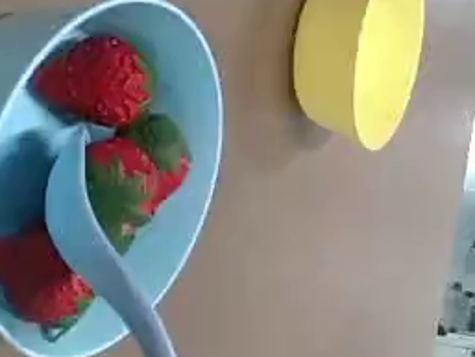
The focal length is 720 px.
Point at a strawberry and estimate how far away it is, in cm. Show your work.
Pixel: (100, 84)
Edges: (59, 110), (143, 59)
Size in pixels = √((143 − 59)² + (110 − 59)²) = 98 px
Real size ≈ 3.3 cm
Depth = focal length × real size ÷ size in pixels = 720 × 3.3 ÷ 98 = 24.2 cm
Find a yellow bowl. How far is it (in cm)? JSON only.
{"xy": [359, 34], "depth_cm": 39.1}
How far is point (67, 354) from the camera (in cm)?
23.1
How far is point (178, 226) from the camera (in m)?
0.280
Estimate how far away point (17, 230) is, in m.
0.240
